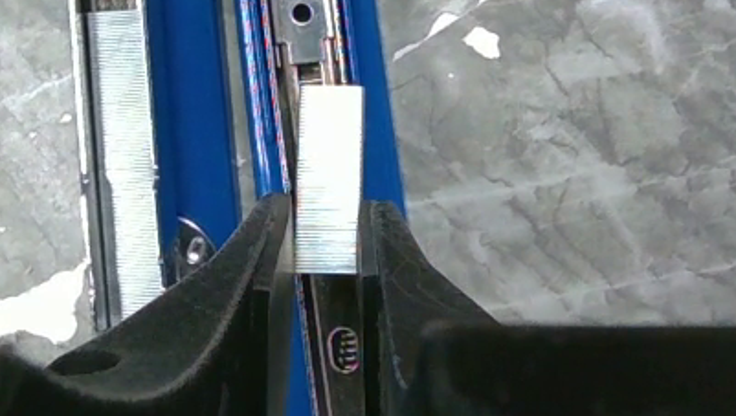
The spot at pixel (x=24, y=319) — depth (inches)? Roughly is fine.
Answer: 8
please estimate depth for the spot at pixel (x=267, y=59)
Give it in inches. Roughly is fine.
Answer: 6
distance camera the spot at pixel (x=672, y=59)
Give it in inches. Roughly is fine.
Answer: 7
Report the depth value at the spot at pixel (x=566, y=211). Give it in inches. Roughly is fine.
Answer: 8
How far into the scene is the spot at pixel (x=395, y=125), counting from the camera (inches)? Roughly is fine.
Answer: 7
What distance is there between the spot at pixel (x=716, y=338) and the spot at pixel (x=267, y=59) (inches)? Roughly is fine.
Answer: 5
